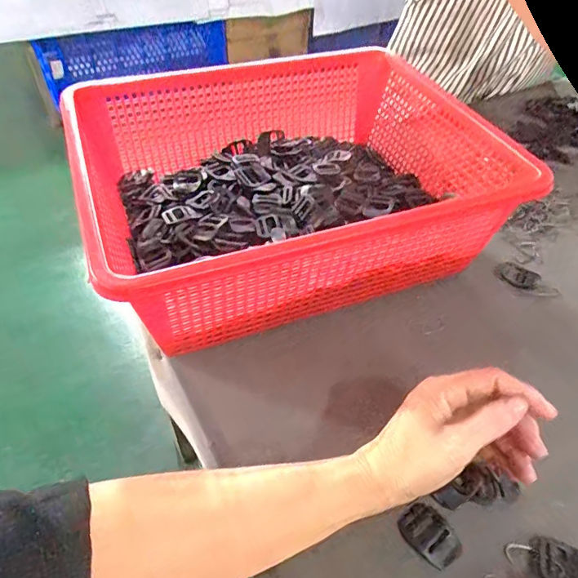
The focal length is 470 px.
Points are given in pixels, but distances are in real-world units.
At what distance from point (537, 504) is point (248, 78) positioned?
1.680 feet

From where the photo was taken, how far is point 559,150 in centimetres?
68.3

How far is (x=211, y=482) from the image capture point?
294mm

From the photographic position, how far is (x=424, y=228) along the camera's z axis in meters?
0.387

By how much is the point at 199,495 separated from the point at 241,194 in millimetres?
313

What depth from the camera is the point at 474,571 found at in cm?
30.7

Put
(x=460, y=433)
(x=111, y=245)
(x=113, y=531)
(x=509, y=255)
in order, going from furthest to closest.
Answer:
(x=111, y=245), (x=509, y=255), (x=460, y=433), (x=113, y=531)

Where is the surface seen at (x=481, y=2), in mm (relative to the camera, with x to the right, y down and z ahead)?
(268, -398, 659)

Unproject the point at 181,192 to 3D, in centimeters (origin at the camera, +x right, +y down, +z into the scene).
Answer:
(-11.6, -10.5, 51.2)

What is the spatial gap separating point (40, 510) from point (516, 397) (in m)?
0.289

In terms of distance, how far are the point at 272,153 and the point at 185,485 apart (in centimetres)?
41.1

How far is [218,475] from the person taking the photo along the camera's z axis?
0.993 ft

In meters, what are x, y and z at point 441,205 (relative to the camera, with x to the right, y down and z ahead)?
(0.119, -0.066, 0.371)

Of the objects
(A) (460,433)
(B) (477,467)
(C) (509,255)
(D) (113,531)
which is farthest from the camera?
(C) (509,255)

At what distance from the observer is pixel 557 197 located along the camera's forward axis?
0.601 m

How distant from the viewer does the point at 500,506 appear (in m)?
0.335

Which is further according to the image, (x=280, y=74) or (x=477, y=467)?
(x=280, y=74)

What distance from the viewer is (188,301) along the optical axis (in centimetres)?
34.8

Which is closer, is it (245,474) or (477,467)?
(245,474)

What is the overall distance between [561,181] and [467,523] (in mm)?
492

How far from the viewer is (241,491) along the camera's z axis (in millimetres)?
287

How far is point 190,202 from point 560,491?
414 millimetres

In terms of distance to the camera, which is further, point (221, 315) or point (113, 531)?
point (221, 315)
